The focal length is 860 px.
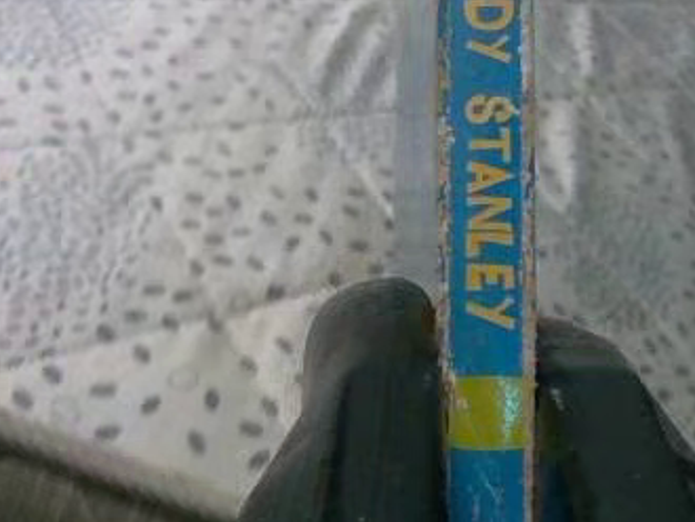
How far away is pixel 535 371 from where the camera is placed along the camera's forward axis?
0.243ft

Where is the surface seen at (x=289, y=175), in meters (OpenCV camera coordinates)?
(-0.025, -0.038, 0.391)

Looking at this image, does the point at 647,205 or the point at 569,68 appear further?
the point at 569,68

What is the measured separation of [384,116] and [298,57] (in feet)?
0.18

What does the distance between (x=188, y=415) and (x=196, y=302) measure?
0.05m

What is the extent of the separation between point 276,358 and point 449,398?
0.26 m

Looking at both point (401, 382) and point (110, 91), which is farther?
point (110, 91)

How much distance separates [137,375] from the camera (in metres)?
0.30

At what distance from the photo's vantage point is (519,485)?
0.07 m

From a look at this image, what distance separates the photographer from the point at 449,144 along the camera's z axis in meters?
0.07

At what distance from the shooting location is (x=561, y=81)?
526 mm

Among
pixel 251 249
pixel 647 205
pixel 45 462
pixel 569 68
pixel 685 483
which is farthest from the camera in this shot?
pixel 569 68

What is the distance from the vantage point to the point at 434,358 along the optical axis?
0.256 ft

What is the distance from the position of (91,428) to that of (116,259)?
2.83 inches

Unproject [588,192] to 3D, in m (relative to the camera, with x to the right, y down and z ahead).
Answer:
(0.131, -0.037, 0.454)

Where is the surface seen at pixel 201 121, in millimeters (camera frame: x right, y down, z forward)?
(-66, -64, 398)

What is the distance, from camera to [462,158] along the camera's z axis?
73 millimetres

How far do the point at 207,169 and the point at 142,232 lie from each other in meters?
0.05

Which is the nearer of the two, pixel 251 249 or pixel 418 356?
pixel 418 356

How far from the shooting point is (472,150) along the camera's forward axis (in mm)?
73

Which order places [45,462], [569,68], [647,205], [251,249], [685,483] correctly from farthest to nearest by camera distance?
[569,68], [647,205], [251,249], [45,462], [685,483]

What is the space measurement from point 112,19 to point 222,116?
0.08 meters

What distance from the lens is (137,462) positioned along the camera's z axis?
282 millimetres
